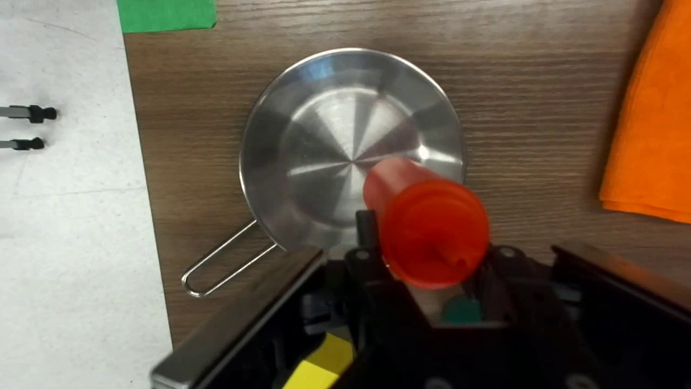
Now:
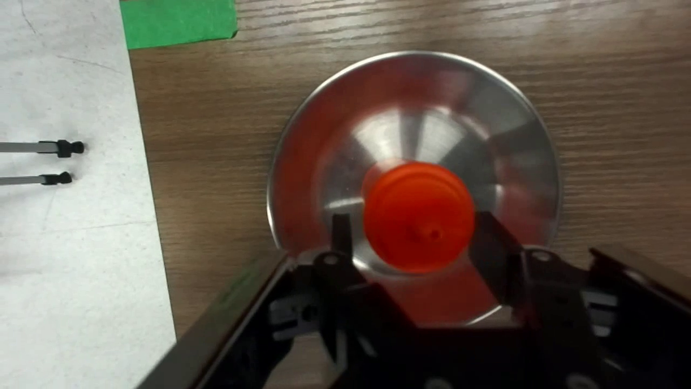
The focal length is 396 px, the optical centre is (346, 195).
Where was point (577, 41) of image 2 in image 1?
[485, 46]
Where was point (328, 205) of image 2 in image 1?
[290, 169]
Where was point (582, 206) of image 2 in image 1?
[487, 175]
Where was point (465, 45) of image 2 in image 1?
[400, 43]
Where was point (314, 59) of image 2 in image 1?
[280, 48]
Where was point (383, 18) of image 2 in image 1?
[335, 18]
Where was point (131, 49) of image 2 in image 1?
[126, 33]
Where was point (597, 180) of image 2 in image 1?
[499, 155]
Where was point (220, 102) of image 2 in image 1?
[201, 81]
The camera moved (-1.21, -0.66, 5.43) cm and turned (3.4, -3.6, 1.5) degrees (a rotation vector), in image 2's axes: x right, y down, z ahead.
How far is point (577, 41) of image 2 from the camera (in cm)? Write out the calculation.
Match in image 1: (485, 46)
Lens distortion: small
Without the rotation = (485, 46) rotated by (-3.4, 3.6, -1.5) degrees = (507, 65)
Disparity in x = 507 − 577 = -70 px
Pixels from centre = 507 − 346 = 161 px
Depth = (focal length × move right − pixels from centre × move ahead) / disparity = (396 × (-1.21) − 161 × 5.43) / (-70) = (-479.16 − 874.23) / (-70) = -1353.39 / (-70) = 19.3 cm
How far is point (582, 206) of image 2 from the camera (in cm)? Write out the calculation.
Match in image 1: (487, 175)
Lens distortion: small
Without the rotation = (487, 175) rotated by (-3.4, 3.6, -1.5) degrees = (515, 194)
Disparity in x = 515 − 582 = -67 px
Pixels from centre = 515 − 346 = 169 px
Depth = (focal length × move right − pixels from centre × move ahead) / disparity = (396 × (-1.21) − 169 × 5.43) / (-67) = (-479.16 − 917.67) / (-67) = -1396.83 / (-67) = 20.8 cm
